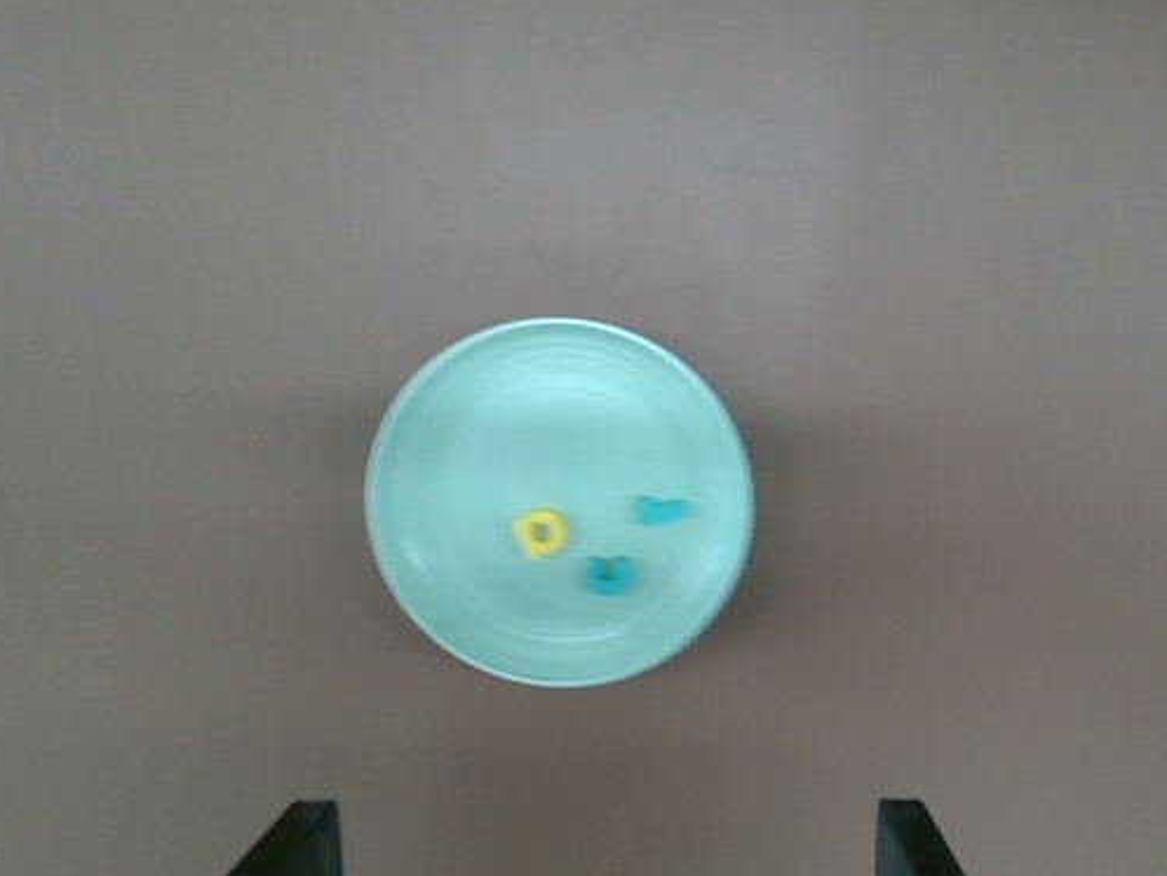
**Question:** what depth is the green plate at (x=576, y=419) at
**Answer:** Approximately 19.1 inches.

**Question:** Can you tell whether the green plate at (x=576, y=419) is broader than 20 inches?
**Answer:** No.

